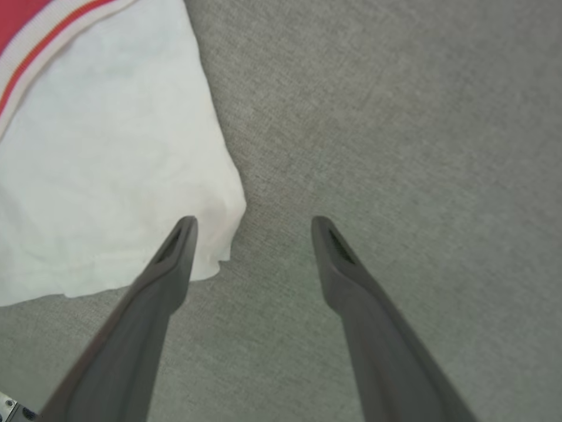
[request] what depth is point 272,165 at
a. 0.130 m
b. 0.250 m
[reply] a
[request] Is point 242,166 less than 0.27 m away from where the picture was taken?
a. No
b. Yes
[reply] b
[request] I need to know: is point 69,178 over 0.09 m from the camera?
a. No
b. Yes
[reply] b
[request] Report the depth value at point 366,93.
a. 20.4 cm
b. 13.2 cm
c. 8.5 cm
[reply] b
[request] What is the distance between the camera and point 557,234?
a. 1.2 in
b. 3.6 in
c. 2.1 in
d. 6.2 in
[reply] d
